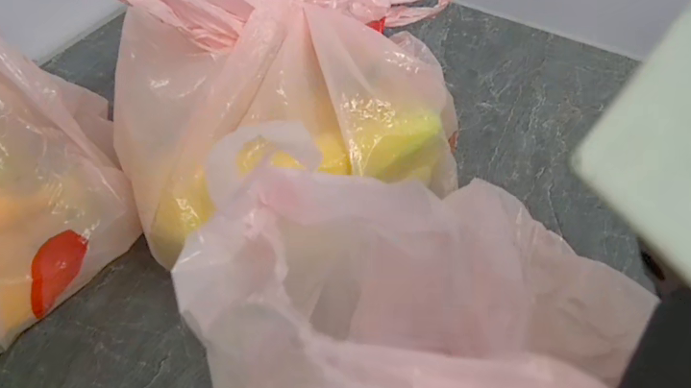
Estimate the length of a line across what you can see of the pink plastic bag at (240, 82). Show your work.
True size ≈ 20.1 cm
Endpoints: (117, 114), (414, 38)
Size in the image = √((414 - 117)² + (114 - 38)²) = 307 px
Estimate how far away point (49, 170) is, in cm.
39.6
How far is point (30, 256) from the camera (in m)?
0.374
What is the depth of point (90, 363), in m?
0.391
